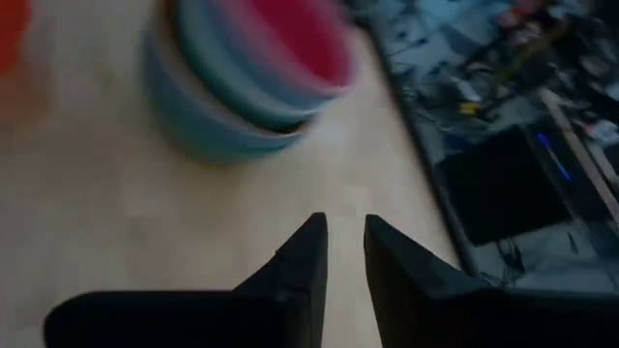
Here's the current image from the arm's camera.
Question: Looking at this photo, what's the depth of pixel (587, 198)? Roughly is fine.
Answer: 201cm

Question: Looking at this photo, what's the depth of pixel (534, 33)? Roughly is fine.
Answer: 263cm

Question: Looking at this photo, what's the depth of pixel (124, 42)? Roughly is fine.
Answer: 31cm

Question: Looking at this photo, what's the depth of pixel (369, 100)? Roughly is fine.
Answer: 56cm

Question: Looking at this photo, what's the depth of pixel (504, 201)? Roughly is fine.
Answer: 191cm

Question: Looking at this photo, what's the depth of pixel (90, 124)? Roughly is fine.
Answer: 26cm

